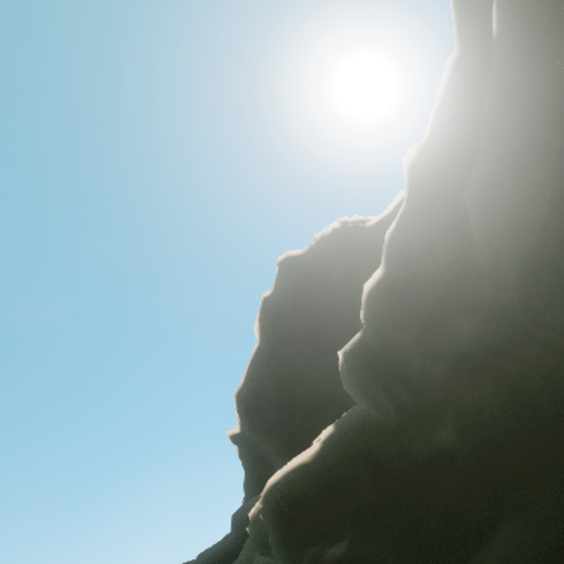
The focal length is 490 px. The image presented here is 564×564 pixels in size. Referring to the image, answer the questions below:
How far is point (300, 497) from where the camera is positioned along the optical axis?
31.4 feet

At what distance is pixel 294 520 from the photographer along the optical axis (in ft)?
31.0

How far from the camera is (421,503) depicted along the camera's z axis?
28.4ft

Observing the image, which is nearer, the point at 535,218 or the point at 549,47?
the point at 549,47

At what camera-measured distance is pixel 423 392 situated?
30.1ft

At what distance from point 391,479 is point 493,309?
13.3ft

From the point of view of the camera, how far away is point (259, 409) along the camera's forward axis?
43.1 meters

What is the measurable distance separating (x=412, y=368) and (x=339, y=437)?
232 centimetres

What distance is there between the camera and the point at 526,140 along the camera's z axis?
572 cm

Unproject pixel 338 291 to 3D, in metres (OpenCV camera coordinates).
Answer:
(4.85, 1.00, 40.59)

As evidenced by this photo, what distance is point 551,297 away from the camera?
6545 millimetres

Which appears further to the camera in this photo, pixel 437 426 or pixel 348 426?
pixel 348 426

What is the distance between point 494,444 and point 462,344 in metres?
2.11

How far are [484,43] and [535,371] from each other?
5364 mm

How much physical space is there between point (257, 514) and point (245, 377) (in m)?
35.6

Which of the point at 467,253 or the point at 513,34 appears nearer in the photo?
the point at 513,34

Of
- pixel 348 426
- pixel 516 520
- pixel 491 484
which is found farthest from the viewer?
pixel 348 426

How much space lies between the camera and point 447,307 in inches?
325

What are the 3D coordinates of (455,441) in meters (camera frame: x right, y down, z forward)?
(3.59, 3.33, 9.36)

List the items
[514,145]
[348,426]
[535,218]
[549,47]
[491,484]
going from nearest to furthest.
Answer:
[549,47]
[514,145]
[535,218]
[491,484]
[348,426]

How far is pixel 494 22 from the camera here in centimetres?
556

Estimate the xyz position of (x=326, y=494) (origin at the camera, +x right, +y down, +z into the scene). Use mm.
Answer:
(919, 4441, 9544)

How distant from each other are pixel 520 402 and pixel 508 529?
2234 mm
